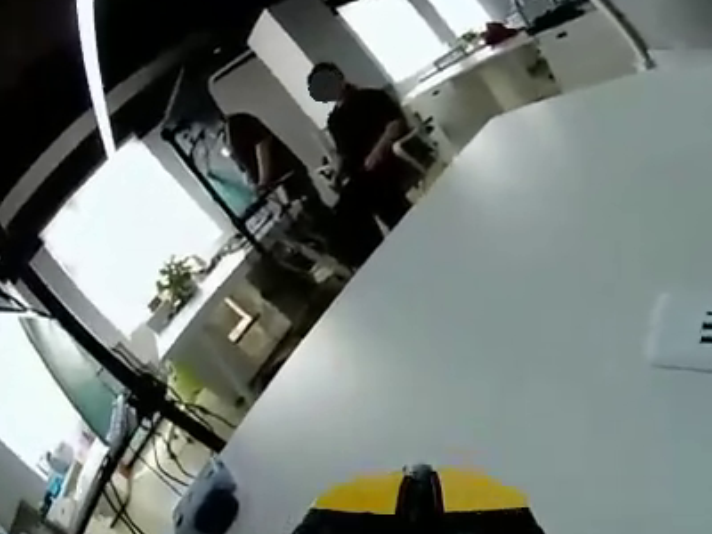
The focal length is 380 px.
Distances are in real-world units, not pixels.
From the spot at pixel [392, 38] to the spot at pixel [310, 123] it is 1.7 metres.
Of the spot at pixel [597, 70] and the spot at pixel [392, 38], the more remote from the camera is the spot at pixel [392, 38].
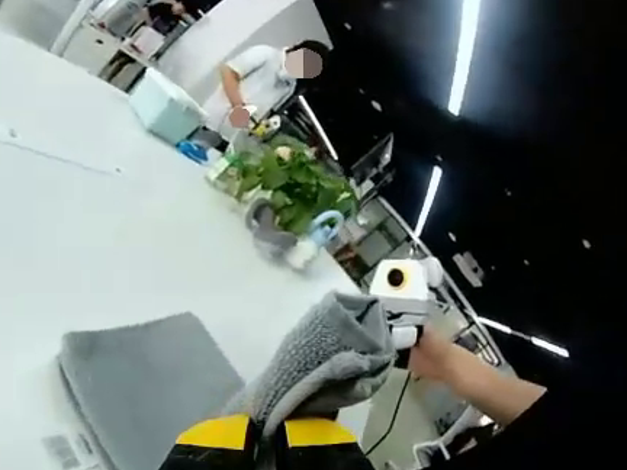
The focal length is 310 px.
From the pale blue box at [176, 108] to the potted green plant at [296, 183] it is 0.4 metres.
Of the white shirt at [259, 74] and the small white label at [70, 454], the more remote from the camera is the white shirt.
